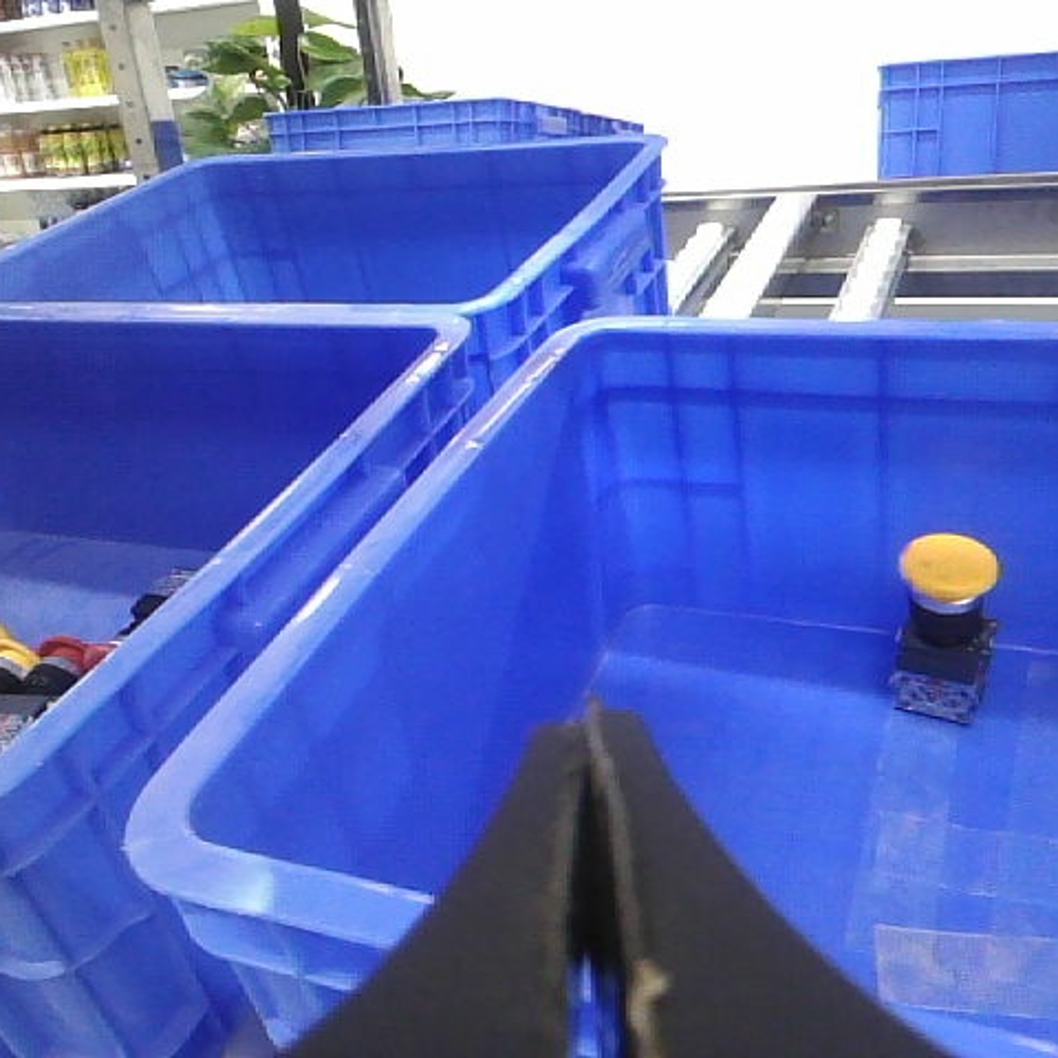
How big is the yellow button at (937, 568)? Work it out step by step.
Actual size ≈ 3.7 cm
Edge pixels: (900, 568), (999, 568)
Apparent size = 999 - 900 = 99 px
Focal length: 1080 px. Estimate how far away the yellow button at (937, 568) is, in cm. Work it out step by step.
Distance from the camera = focal length × actual size / apparent size = 1080 × 3.7 / 99 = 40.4 cm
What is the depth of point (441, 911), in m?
0.079
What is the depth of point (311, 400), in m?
0.545
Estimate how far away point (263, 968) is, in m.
0.245
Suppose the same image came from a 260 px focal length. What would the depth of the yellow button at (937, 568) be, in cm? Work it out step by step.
Distance from the camera = focal length × actual size / apparent size = 260 × 3.7 / 99 = 9.7 cm
